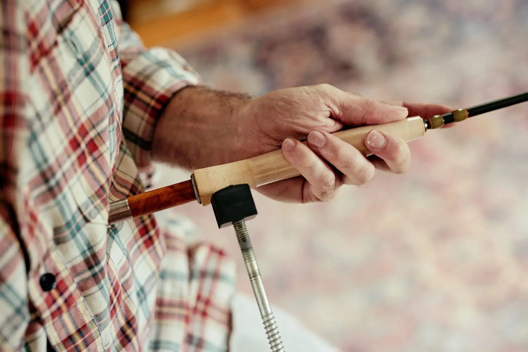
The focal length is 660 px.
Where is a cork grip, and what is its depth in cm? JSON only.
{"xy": [280, 165], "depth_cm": 48.2}
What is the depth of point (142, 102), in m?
0.554
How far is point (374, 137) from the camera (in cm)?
47.8
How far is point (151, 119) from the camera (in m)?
0.555
